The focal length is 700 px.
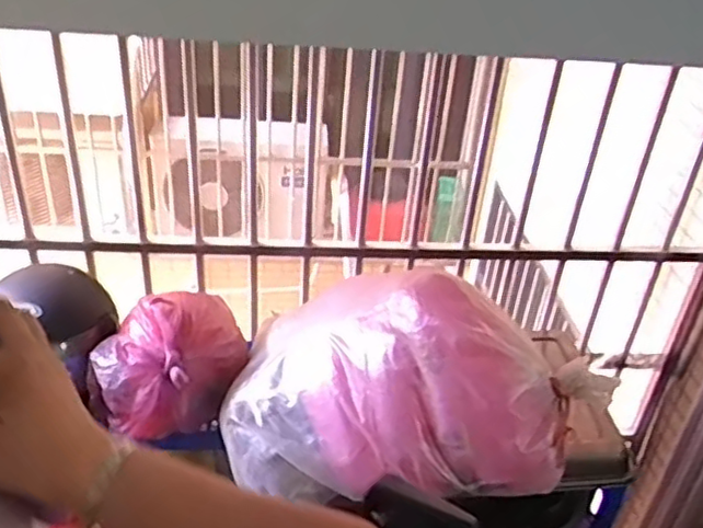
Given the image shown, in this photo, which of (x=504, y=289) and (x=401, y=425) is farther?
(x=504, y=289)

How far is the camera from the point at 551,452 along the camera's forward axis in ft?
3.353

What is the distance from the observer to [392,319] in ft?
3.587

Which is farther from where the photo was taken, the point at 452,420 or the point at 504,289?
the point at 504,289

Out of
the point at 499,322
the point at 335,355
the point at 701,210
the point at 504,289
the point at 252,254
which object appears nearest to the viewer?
the point at 499,322

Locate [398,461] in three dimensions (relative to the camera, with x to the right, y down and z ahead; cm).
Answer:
(7.1, 30.2, 107.1)

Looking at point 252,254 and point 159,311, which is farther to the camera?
point 252,254

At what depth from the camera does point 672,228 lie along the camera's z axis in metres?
1.608

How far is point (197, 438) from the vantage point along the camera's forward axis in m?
1.274

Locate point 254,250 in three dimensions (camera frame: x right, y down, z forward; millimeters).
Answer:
(-197, -28, 1434)

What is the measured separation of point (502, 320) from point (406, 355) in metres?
0.153

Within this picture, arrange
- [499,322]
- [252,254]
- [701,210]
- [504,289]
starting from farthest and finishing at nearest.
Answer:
[504,289], [701,210], [252,254], [499,322]

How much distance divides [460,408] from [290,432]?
0.292 metres

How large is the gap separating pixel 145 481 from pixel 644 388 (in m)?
1.573

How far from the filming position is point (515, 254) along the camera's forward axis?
151.5cm

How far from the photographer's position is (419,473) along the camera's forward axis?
106.7cm

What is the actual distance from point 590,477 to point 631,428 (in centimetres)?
62.0

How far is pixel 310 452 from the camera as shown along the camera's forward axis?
1.121 metres

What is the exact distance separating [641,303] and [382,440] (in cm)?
78.6

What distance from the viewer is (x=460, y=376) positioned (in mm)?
1009

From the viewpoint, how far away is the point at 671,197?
1.591 m

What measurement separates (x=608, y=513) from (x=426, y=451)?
928 mm

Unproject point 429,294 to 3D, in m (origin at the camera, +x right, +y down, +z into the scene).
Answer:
(0.118, 0.046, 1.063)
